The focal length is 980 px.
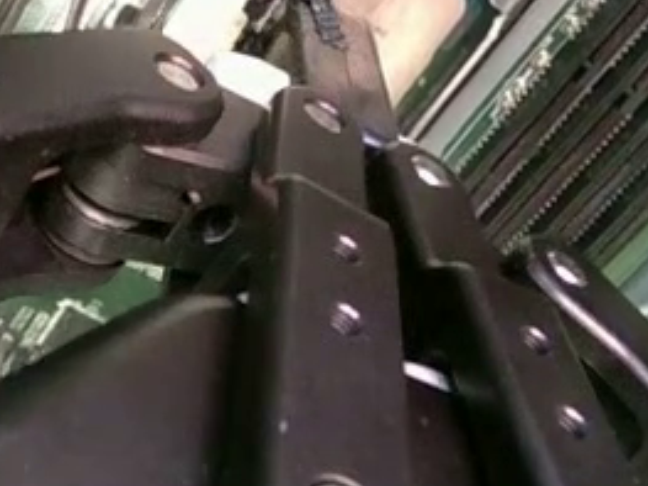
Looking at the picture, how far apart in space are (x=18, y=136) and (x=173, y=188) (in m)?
0.025

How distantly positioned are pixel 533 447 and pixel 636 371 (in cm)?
3.7

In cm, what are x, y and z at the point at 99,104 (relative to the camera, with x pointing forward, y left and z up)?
(10.1, 2.4, 1.5)

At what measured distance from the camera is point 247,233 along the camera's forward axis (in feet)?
0.349

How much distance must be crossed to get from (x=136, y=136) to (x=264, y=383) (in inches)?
1.65

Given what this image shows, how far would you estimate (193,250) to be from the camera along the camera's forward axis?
11.8cm

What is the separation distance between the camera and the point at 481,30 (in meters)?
0.176

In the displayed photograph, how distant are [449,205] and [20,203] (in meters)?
0.054

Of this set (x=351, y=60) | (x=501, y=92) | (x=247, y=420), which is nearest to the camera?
(x=247, y=420)

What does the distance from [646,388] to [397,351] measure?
0.043 metres

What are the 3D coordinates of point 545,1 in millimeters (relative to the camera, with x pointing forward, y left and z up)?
(176, -40, 44)

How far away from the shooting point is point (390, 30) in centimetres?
17.1

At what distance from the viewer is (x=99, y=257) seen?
0.113 metres

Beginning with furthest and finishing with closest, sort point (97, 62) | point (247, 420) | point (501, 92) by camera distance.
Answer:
point (501, 92), point (97, 62), point (247, 420)

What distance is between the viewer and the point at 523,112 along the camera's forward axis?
18.9 centimetres

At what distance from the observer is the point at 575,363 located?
104 millimetres

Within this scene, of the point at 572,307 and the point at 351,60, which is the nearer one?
the point at 572,307

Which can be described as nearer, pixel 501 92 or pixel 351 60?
pixel 351 60

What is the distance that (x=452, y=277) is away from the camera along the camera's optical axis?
0.357ft

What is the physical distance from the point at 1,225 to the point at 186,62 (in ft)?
0.105

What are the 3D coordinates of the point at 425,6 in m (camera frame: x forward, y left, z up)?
(0.169, -0.018, 0.041)

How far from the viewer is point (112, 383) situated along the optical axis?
0.077 metres

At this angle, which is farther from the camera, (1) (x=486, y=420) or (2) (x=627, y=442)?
(2) (x=627, y=442)
